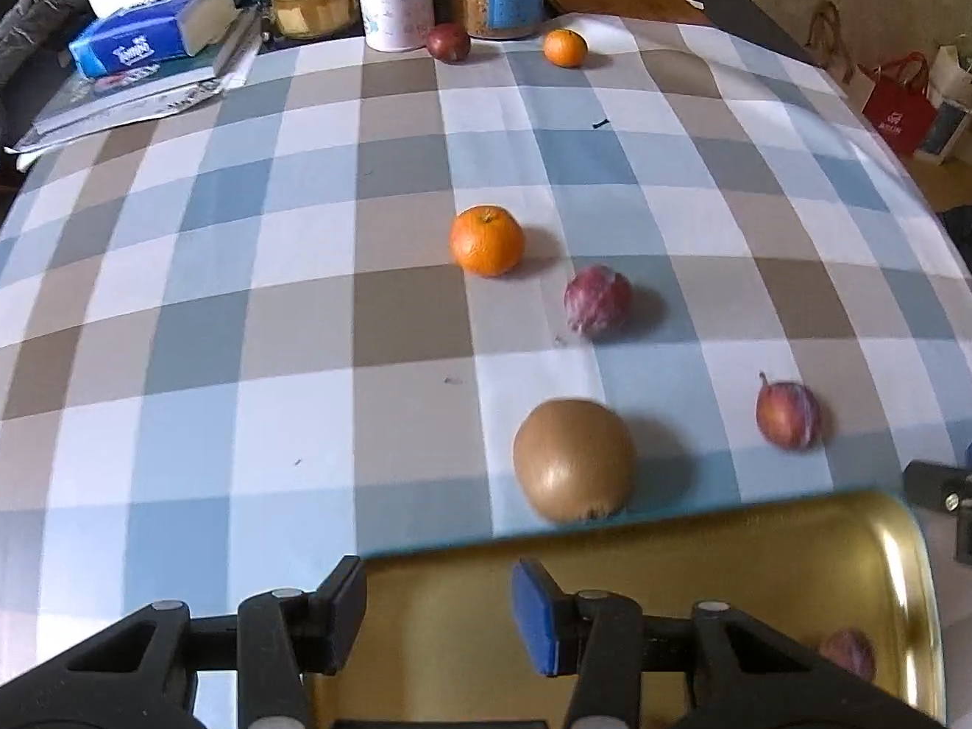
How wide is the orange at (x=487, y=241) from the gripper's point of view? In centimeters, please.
~4.0 cm
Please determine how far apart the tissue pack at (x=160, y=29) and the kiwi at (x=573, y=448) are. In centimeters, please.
~54.2 cm
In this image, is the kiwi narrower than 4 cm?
No
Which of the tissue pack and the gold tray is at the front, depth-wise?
The gold tray
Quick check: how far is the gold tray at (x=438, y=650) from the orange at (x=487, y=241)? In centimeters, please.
~20.4 cm
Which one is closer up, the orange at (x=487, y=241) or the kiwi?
The kiwi
